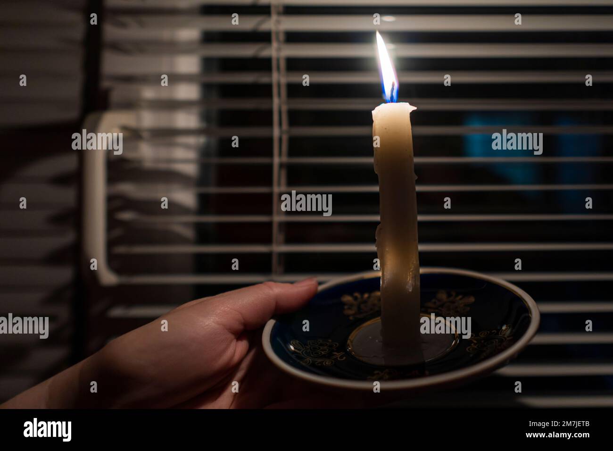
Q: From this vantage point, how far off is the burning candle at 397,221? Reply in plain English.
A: That's 21 centimeters.
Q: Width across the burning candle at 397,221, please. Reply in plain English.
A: 2 centimeters, roughly.
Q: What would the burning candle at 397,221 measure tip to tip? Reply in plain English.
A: Maybe 17 centimeters.
